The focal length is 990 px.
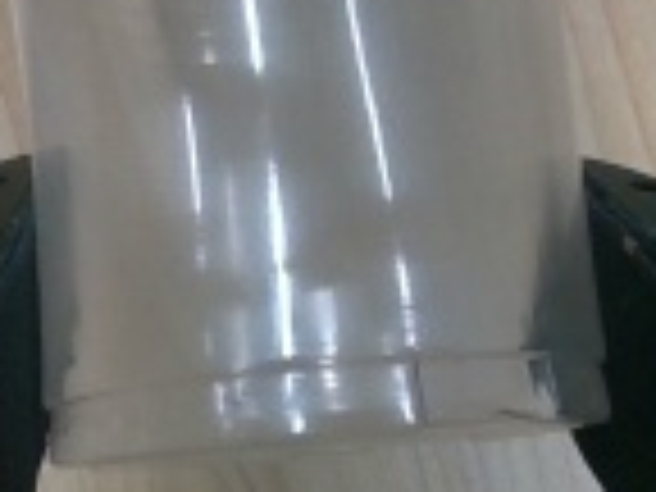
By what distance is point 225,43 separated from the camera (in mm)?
78

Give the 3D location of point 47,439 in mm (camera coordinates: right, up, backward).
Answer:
(-24, -17, -84)

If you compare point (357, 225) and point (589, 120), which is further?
point (589, 120)

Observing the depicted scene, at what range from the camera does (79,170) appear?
0.081 meters

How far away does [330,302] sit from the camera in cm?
7.7

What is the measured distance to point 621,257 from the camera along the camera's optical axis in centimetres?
8.8

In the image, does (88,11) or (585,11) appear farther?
(585,11)

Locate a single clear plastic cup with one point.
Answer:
(302, 138)

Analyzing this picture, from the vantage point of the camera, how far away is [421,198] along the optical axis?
8.0 centimetres

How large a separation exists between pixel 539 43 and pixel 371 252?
0.026 metres

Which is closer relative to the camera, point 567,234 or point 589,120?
point 567,234

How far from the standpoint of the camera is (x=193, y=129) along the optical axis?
78mm

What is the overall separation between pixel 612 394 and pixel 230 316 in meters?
0.036

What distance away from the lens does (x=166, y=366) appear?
7.7 cm

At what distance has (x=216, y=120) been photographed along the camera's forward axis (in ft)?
0.256

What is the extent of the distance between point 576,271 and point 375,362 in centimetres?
2.2

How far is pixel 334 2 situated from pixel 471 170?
0.057ft

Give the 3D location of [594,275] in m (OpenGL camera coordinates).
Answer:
(0.023, -0.002, -0.091)
